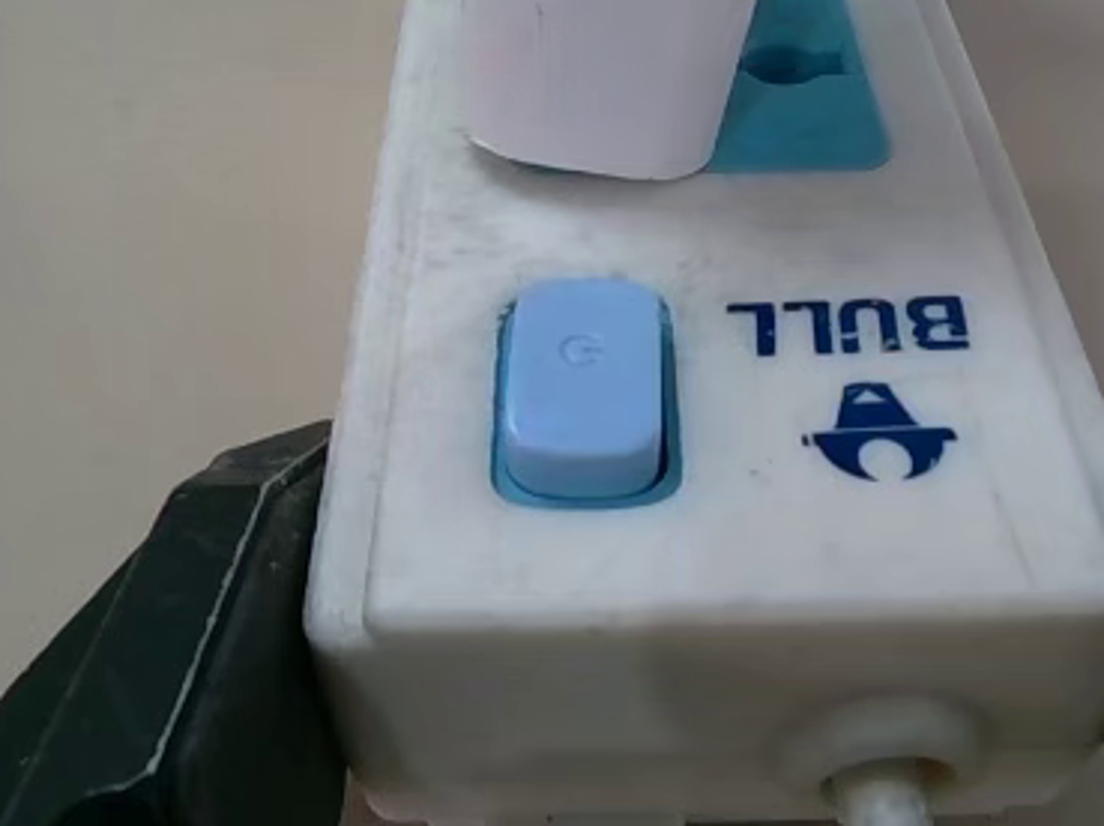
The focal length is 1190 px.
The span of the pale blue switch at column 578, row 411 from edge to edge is 1 cm.
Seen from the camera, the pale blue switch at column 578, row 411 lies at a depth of 8 cm.
